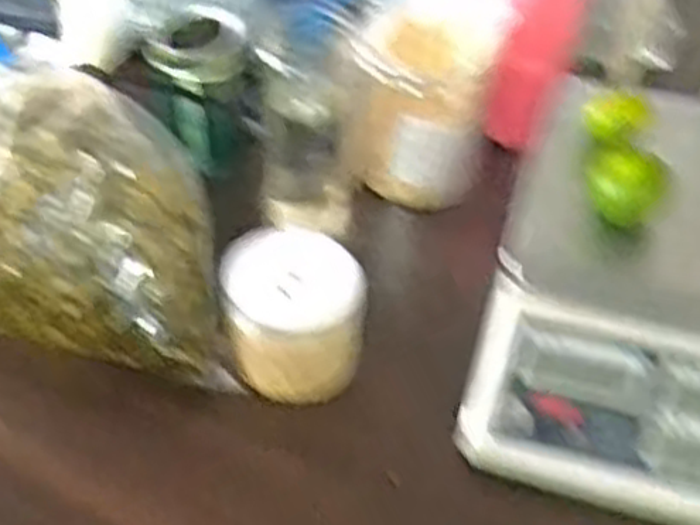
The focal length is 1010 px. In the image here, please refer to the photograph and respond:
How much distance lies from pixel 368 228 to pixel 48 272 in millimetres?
261

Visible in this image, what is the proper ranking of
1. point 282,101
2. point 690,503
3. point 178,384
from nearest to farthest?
point 690,503, point 178,384, point 282,101

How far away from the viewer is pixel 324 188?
0.77m

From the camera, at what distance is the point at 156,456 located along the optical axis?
2.073 ft

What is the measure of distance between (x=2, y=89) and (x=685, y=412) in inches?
18.23

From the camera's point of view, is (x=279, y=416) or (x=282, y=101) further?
(x=282, y=101)

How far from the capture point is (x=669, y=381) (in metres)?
0.60

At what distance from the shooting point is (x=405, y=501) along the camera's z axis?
2.024 ft

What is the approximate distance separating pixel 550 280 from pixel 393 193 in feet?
0.62

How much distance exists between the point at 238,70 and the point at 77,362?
0.25 meters

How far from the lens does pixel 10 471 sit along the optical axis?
648 mm

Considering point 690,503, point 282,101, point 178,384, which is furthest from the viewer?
point 282,101

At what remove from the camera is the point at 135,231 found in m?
0.62

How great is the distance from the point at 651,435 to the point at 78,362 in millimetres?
357

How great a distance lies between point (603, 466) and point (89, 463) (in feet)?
1.04

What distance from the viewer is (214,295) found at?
2.163 ft

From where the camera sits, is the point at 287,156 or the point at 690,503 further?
the point at 287,156

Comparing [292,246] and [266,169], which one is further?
[266,169]

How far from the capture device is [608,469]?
59.5cm

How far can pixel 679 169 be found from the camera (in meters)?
0.66

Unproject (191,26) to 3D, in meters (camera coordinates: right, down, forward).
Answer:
(-0.124, -0.185, 0.799)

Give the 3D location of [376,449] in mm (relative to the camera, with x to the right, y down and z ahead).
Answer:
(17, 118, 635)

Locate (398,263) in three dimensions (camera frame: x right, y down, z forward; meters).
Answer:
(0.037, 0.001, 0.792)
